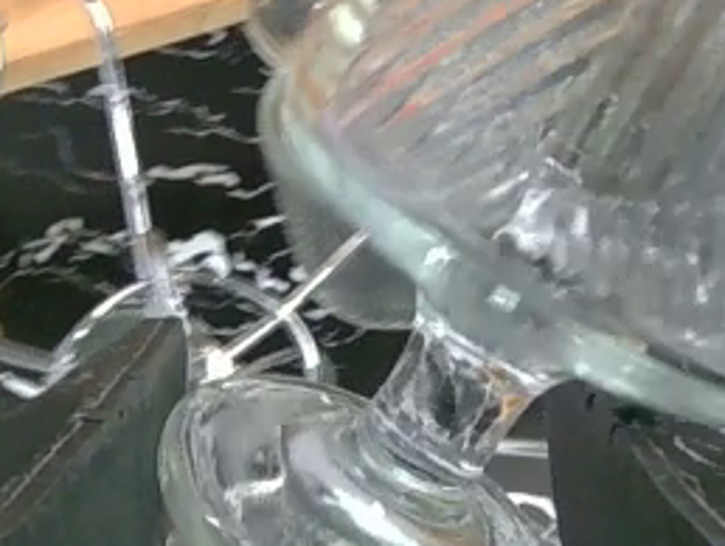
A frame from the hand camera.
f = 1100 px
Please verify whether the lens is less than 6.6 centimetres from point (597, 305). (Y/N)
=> N.
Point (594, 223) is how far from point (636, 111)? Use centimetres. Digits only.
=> 1.1
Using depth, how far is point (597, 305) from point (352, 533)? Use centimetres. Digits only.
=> 5.2
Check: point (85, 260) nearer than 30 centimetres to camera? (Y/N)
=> N.
